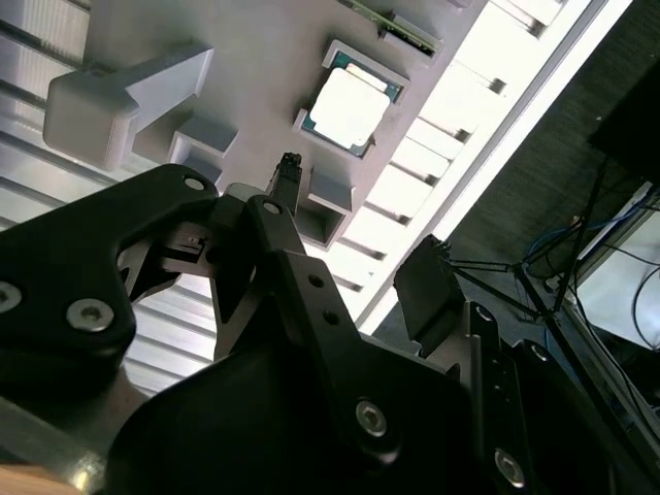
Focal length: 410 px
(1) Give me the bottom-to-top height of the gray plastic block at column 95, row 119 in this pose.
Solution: about 14.1 cm
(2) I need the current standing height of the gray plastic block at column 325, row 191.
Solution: about 4.5 cm
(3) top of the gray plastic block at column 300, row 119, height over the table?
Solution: about 1.7 cm
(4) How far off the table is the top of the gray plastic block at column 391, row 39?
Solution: about 3.0 cm
